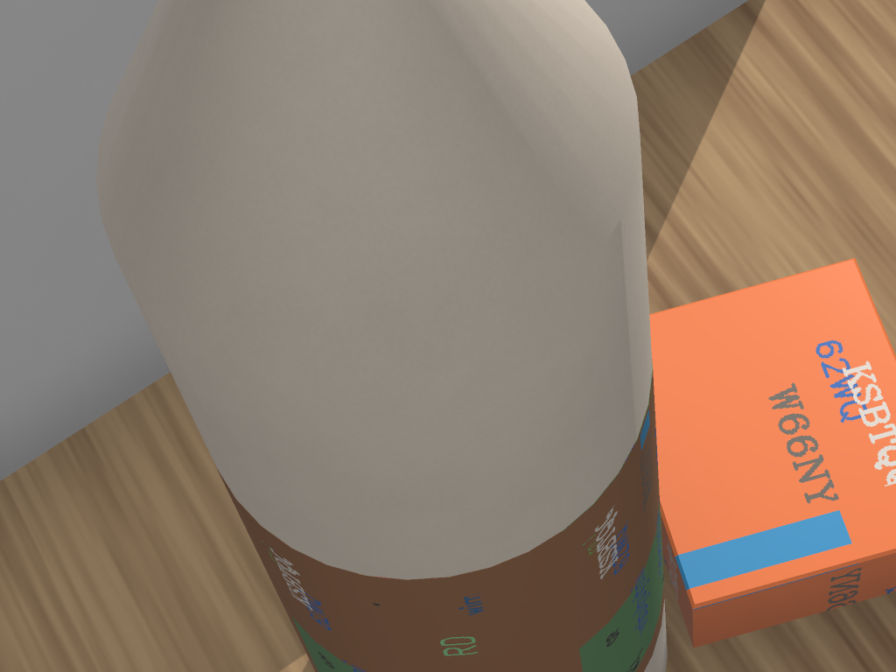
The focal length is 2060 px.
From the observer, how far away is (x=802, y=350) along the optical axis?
53.3cm

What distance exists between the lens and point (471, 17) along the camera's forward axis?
28.9cm

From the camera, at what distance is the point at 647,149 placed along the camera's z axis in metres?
0.602

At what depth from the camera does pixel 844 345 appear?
532 millimetres

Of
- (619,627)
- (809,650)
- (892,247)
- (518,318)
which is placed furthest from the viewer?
(892,247)

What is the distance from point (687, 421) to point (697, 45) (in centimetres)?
14.3

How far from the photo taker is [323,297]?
0.988 feet

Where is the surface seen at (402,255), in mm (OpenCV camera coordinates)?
(-7, -12, 298)

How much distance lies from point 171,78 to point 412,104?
37 mm

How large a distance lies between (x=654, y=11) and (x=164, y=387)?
0.178 metres

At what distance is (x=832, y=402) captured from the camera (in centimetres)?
52.4

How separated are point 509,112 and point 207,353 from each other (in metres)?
0.061

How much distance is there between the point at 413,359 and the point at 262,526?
0.089m

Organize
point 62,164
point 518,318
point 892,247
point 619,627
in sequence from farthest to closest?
1. point 892,247
2. point 62,164
3. point 619,627
4. point 518,318

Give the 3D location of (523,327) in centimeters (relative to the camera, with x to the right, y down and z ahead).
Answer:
(1.1, -0.1, 31.0)

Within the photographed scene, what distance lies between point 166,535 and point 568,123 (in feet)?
0.924

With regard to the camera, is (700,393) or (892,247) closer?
(700,393)

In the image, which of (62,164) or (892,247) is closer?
(62,164)

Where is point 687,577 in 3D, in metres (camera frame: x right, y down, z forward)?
(0.059, 0.059, 0.506)

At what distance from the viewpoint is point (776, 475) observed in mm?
516

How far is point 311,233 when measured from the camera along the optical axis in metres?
0.295

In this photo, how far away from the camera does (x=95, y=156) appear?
49.5 cm
